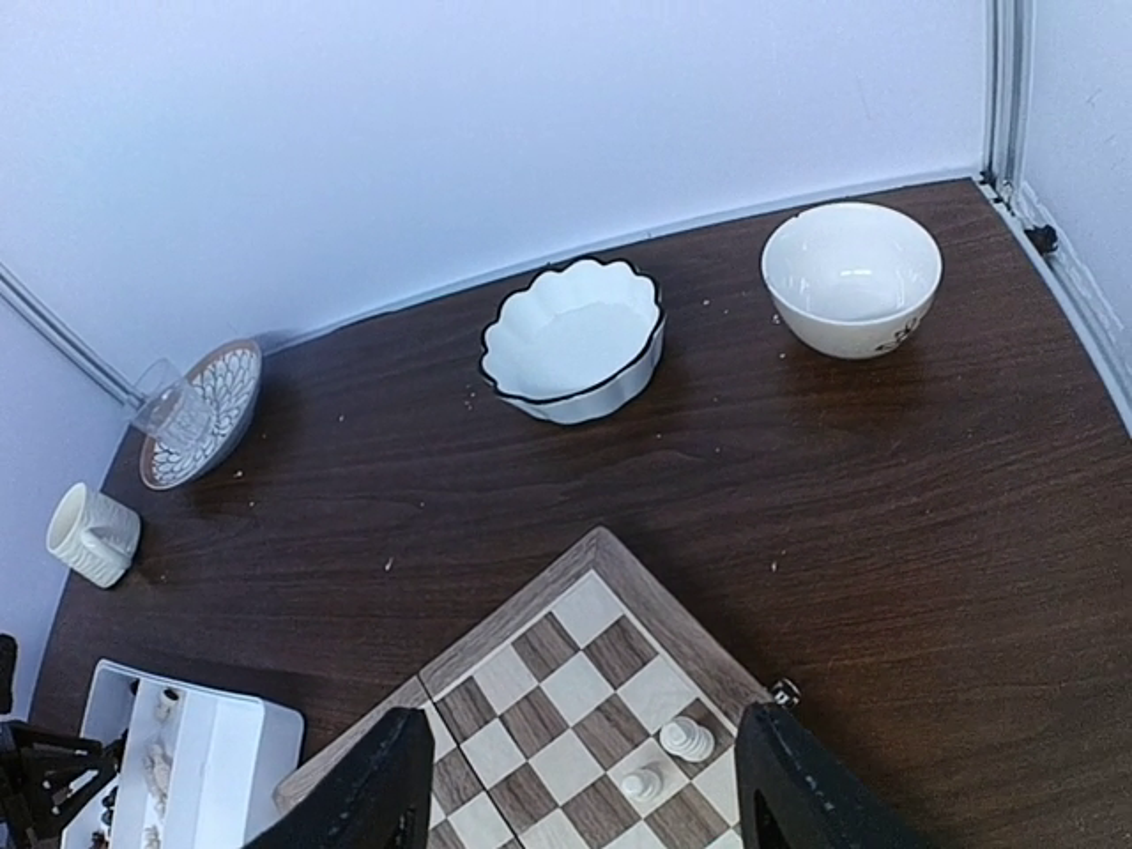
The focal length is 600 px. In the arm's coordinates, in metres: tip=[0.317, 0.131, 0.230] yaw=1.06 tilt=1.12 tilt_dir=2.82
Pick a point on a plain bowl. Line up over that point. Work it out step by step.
Plain bowl: pixel (851, 269)
Going straight down, the gripper lands at: (736, 786)
Gap right in the picture ~ 0.133 m
Gap up in the picture ~ 0.305 m
Picture right, in the arm's axes = (cos(yaw), sin(yaw)) = (cos(1.06), sin(1.06)) = (0.489, 0.872)
Picture up, in the arm's axes = (-sin(yaw), cos(yaw)) = (-0.872, 0.489)
Move = gap right * picture right + gap up * picture up = 0.133 * (0.489, 0.872) + 0.305 * (-0.872, 0.489) = (-0.201, 0.265) m
New position = tip + move = (0.317, 0.131) + (-0.201, 0.265) = (0.116, 0.396) m
Length of the move = sqrt((-0.201)**2 + 0.265**2) = 0.333 m
Lined up to begin with (within 0.02 m)? 0.333 >= 0.02, so no
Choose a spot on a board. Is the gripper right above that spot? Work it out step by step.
Board: pixel (552, 699)
Going straight down, the gripper lands at: (736, 786)
Gap right in the picture ~ -0.091 m
Gap up in the picture ~ 0.053 m
Picture right, in the arm's axes = (cos(yaw), sin(yaw)) = (cos(1.06), sin(1.06)) = (0.489, 0.872)
Picture up, in the arm's axes = (-sin(yaw), cos(yaw)) = (-0.872, 0.489)
Move = gap right * picture right + gap up * picture up = -0.091 * (0.489, 0.872) + 0.053 * (-0.872, 0.489) = (-0.091, -0.053) m
New position = tip + move = (0.317, 0.131) + (-0.091, -0.053) = (0.226, 0.078) m
Length of the move = sqrt((-0.091)**2 + (-0.053)**2) = 0.105 m
Lined up (within 0.02 m)? 0.105 >= 0.02, so no
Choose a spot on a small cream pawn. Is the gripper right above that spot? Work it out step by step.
Small cream pawn: pixel (690, 741)
Going straight down, the gripper lands at: (736, 786)
Gap right in the picture ~ -0.018 m
Gap up in the picture ~ 0.024 m
Picture right, in the arm's axes = (cos(yaw), sin(yaw)) = (cos(1.06), sin(1.06)) = (0.489, 0.872)
Picture up, in the arm's axes = (-sin(yaw), cos(yaw)) = (-0.872, 0.489)
Move = gap right * picture right + gap up * picture up = -0.018 * (0.489, 0.872) + 0.024 * (-0.872, 0.489) = (-0.030, -0.004) m
New position = tip + move = (0.317, 0.131) + (-0.030, -0.004) = (0.287, 0.127) m
Length of the move = sqrt((-0.030)**2 + (-0.004)**2) = 0.030 m
Lined up (within 0.02 m)? 0.030 >= 0.02, so no
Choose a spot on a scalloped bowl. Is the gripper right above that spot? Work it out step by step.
Scalloped bowl: pixel (572, 345)
Going straight down, the gripper lands at: (736, 786)
Gap right in the picture ~ -0.083 m
Gap up in the picture ~ 0.320 m
Picture right, in the arm's axes = (cos(yaw), sin(yaw)) = (cos(1.06), sin(1.06)) = (0.489, 0.872)
Picture up, in the arm's axes = (-sin(yaw), cos(yaw)) = (-0.872, 0.489)
Move = gap right * picture right + gap up * picture up = -0.083 * (0.489, 0.872) + 0.320 * (-0.872, 0.489) = (-0.320, 0.084) m
New position = tip + move = (0.317, 0.131) + (-0.320, 0.084) = (-0.003, 0.215) m
Length of the move = sqrt((-0.320)**2 + 0.084**2) = 0.331 m
Lined up (within 0.02 m)? 0.331 >= 0.02, so no
